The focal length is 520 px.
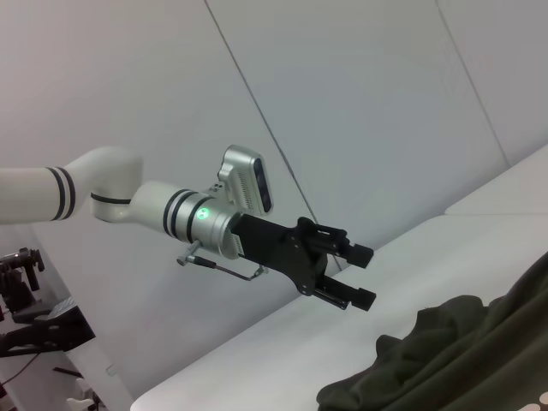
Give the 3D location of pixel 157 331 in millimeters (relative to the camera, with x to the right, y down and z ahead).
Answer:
(-192, 195, 818)

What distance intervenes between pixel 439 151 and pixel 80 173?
638 millimetres

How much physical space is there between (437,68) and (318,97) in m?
0.236

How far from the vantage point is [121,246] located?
31.62 inches

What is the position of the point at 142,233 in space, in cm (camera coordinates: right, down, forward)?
(-21.3, 4.0, 81.1)

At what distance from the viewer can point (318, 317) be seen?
724 mm

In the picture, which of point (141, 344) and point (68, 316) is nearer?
point (141, 344)

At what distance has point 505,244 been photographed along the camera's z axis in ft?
2.125

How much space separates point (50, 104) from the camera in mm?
770

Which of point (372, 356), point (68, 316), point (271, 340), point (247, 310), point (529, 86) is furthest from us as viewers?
point (68, 316)

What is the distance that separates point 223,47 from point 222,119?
0.115m

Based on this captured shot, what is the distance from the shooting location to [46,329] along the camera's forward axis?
69.04 inches

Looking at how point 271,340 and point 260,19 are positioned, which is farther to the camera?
point 260,19

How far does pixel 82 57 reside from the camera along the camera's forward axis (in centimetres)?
78.0

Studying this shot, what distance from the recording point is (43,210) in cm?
55.1

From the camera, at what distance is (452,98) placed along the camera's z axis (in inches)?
37.80

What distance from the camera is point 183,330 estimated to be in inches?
32.61

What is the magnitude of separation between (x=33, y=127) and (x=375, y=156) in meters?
0.552

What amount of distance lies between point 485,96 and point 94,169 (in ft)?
2.386

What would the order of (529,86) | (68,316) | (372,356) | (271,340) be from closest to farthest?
(372,356), (271,340), (529,86), (68,316)

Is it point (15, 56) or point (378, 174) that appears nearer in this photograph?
point (15, 56)

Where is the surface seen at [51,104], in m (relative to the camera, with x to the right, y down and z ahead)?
(-0.335, -0.153, 0.771)

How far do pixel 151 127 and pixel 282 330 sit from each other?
369 mm
